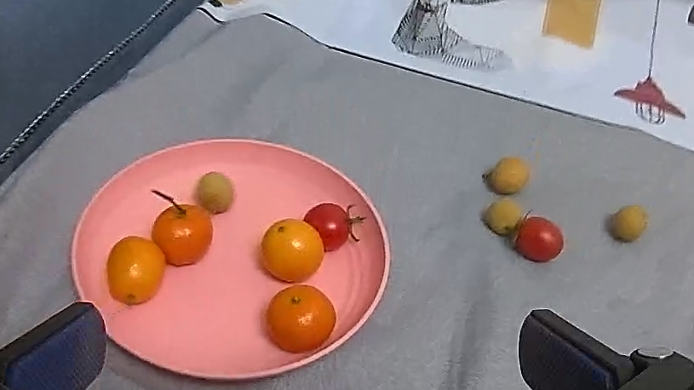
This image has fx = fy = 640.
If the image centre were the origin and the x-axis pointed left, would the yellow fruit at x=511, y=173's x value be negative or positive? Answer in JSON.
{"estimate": "negative"}
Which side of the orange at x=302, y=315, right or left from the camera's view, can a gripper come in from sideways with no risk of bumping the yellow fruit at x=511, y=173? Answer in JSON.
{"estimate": "left"}
